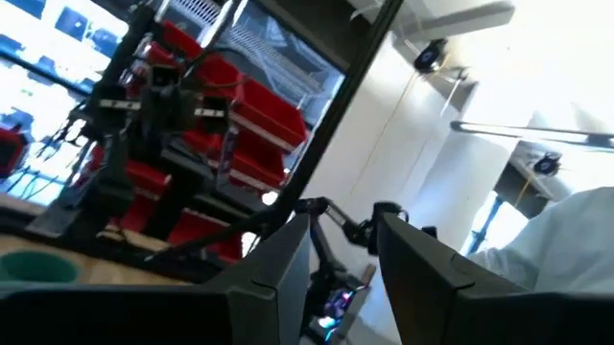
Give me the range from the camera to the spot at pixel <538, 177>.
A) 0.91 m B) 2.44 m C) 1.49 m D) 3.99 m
D)
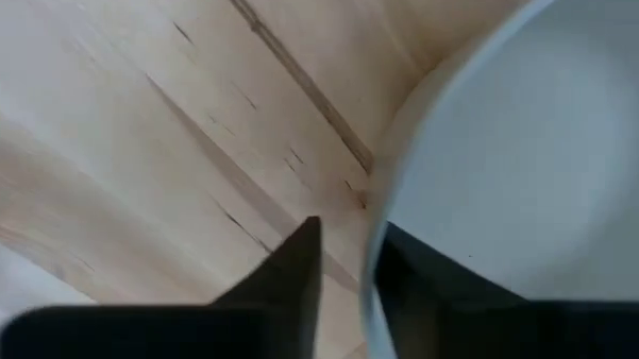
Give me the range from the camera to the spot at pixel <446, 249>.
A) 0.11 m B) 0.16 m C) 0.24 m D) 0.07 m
B)
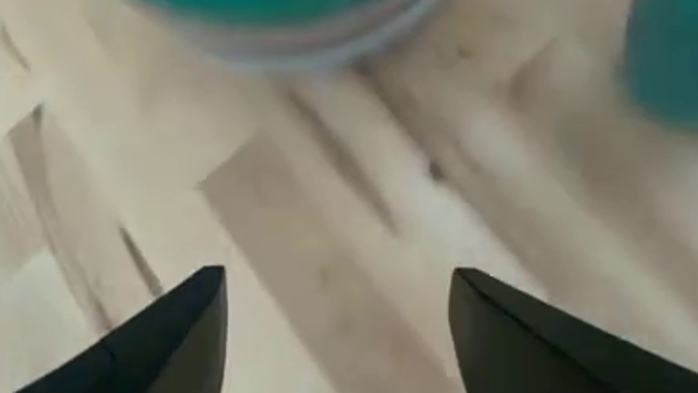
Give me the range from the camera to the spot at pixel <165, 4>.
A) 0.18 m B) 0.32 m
A)
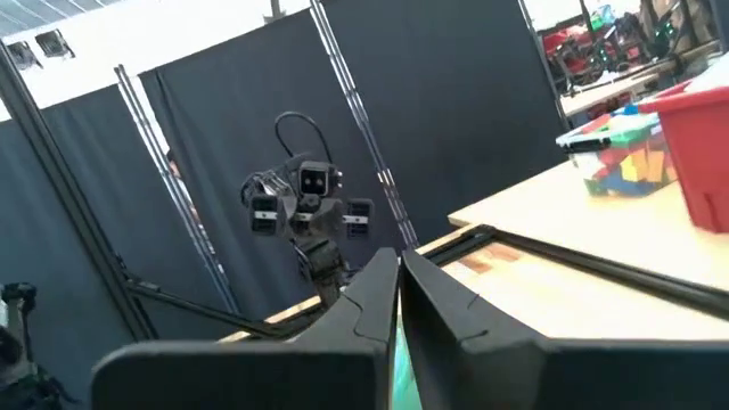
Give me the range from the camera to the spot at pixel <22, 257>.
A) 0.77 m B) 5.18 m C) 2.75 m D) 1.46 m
D)
